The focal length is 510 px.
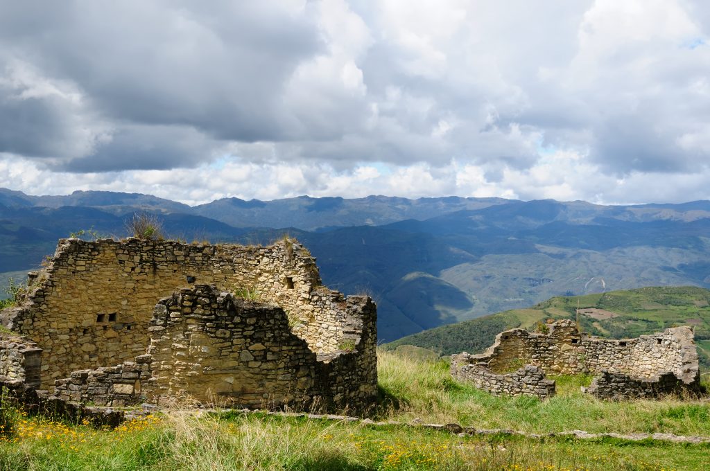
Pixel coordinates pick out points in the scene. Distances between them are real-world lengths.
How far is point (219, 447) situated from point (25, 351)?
699cm

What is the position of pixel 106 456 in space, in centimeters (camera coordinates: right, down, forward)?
(-351, 313, 716)

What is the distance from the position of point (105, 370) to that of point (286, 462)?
5677 millimetres

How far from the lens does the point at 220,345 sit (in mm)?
10695

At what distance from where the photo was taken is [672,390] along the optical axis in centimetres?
1728

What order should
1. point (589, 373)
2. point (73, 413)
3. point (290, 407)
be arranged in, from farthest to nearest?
point (589, 373) → point (290, 407) → point (73, 413)

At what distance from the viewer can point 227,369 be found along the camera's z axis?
10781 mm

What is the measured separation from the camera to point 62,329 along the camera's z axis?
45.7 ft

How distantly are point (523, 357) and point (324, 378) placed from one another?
14.0 m

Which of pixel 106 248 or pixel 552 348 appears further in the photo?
pixel 552 348

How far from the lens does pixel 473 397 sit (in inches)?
687

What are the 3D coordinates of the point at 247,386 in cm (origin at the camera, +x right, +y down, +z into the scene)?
(-231, 327, 1093)

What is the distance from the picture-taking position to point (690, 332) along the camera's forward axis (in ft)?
68.7

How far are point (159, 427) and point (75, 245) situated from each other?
328 inches

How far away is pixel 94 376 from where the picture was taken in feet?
35.3

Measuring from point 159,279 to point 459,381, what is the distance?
38.1 feet

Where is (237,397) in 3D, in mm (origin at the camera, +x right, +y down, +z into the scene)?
(-2517, 3482, 10859)

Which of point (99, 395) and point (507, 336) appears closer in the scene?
point (99, 395)

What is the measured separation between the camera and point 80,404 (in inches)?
377

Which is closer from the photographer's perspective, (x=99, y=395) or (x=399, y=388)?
(x=99, y=395)

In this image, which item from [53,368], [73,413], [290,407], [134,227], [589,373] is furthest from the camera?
[589,373]

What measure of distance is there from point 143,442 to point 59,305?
822cm

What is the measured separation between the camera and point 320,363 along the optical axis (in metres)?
11.8
